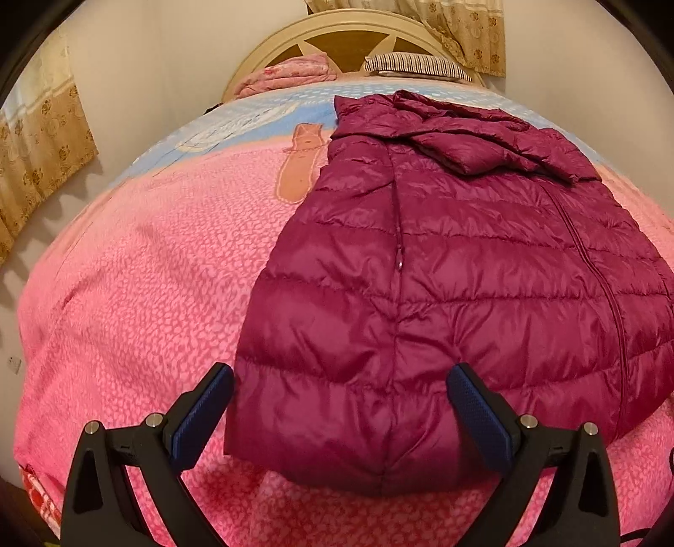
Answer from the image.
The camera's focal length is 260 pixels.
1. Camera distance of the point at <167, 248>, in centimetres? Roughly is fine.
19 cm
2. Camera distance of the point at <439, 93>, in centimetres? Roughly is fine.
65 cm
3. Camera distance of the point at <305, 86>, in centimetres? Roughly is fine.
90 cm
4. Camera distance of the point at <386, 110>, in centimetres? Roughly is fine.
28 cm
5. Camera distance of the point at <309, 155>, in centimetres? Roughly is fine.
29 cm
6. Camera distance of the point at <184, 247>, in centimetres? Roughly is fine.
19 cm
